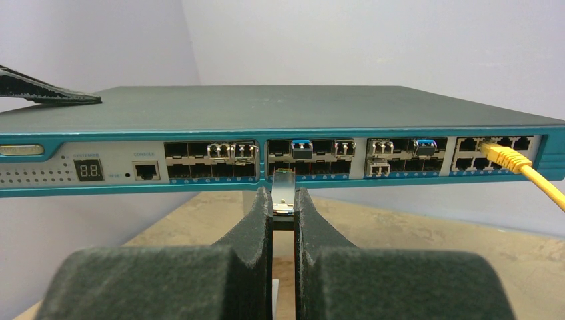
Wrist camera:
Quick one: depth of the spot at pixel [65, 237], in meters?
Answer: 0.546 m
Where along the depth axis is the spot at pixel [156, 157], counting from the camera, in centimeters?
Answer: 18.2 cm
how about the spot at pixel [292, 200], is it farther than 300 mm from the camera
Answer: no
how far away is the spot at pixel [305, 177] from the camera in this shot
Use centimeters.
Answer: 19.7 cm
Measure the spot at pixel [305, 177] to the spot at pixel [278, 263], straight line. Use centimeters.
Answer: 34.4 cm
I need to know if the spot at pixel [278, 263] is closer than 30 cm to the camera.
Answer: no
